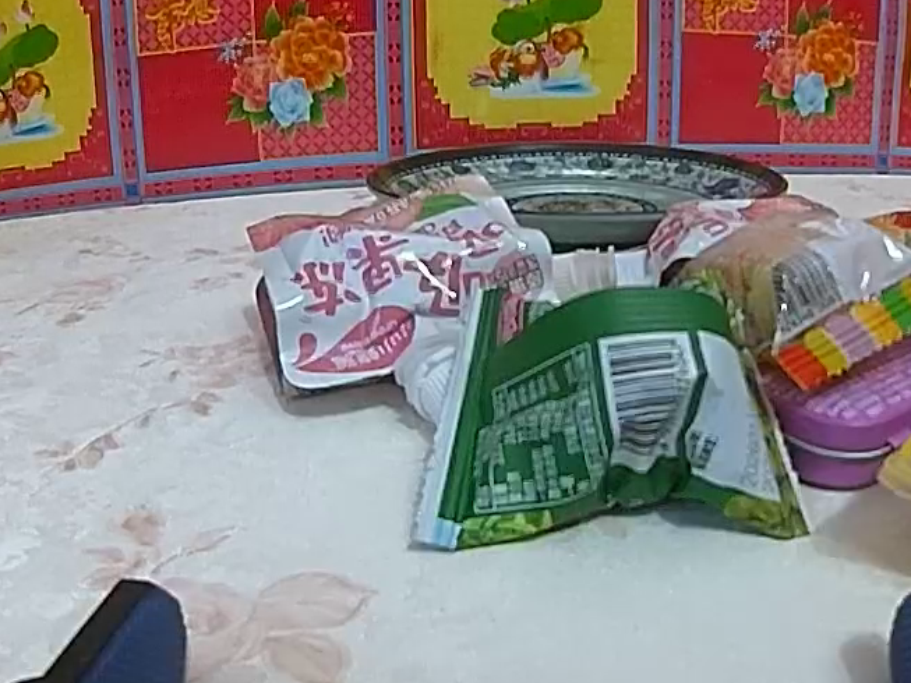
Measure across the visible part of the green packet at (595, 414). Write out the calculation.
Physical size ≈ 5.9 cm
Opposite edges: (439, 420), (768, 409)
Size in the image = sqrt((768 - 439)^2 + (420 - 409)^2) = 329 px
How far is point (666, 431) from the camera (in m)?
0.14
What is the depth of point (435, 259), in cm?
20.2
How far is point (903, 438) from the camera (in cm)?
15.6
